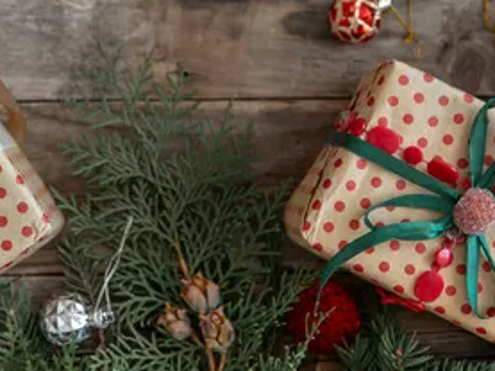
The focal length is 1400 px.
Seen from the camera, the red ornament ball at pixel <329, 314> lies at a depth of 88.5 centimetres.
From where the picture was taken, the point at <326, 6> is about 94.7 centimetres away.
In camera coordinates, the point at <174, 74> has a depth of 94.2 centimetres.
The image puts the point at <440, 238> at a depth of 85.1 centimetres.
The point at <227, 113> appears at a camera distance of 93.2 centimetres.
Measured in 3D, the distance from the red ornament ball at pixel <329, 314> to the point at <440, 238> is 8.9 centimetres.
